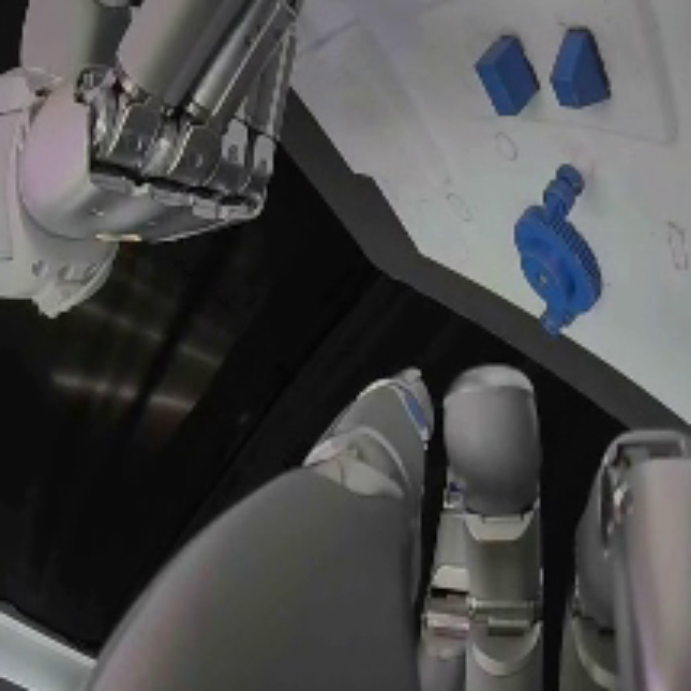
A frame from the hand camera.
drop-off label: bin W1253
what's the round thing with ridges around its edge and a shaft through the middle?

it's a blue gear on a shaft.

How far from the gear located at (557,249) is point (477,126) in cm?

about 6.9 cm

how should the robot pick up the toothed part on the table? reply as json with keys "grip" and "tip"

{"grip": "pinch the shaft or the rim gently", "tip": "keep it steady so it doesn't roll, and avoid scraping the teeth"}

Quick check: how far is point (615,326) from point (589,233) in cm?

about 6.2 cm

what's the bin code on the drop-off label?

W1253

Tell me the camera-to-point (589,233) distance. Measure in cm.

about 21.7 cm

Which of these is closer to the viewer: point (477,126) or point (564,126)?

point (564,126)

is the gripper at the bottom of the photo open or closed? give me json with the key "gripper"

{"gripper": "open"}

